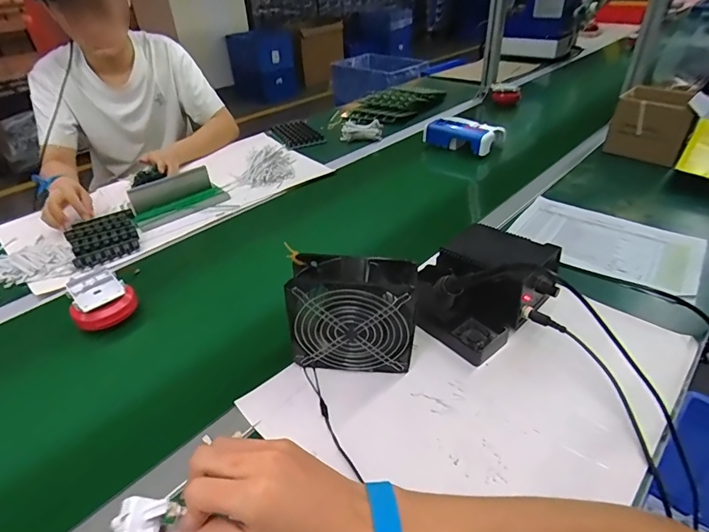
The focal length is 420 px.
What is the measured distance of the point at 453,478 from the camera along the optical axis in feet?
1.441

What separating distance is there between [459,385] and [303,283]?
0.765ft

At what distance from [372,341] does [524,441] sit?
0.655ft

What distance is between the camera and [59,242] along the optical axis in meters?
0.801

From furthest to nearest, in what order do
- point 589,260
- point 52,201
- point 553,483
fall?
point 52,201 > point 589,260 > point 553,483

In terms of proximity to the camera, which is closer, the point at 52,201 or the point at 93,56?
the point at 52,201

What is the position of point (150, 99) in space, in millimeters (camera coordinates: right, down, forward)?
(-551, -449, 1149)

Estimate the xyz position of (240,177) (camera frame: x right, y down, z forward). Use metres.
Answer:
(-0.271, -0.210, 1.004)

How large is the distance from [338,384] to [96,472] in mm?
380

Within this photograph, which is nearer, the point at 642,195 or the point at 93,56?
the point at 642,195

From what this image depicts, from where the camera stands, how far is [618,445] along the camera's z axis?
45.6 cm

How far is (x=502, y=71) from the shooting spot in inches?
64.98

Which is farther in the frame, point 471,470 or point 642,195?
point 642,195

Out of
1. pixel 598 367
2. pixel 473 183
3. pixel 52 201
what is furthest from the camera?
pixel 473 183

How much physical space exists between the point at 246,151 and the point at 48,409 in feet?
2.335

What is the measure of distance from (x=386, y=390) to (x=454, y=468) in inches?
4.74

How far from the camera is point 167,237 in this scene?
82.4 centimetres

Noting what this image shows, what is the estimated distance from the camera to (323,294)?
1.548 feet

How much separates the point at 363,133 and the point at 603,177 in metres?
0.596

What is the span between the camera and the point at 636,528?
0.306 meters

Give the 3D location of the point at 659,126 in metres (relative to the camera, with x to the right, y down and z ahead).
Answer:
(0.629, -0.287, 0.875)

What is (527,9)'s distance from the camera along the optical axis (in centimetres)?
161.8

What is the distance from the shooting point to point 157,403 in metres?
0.674
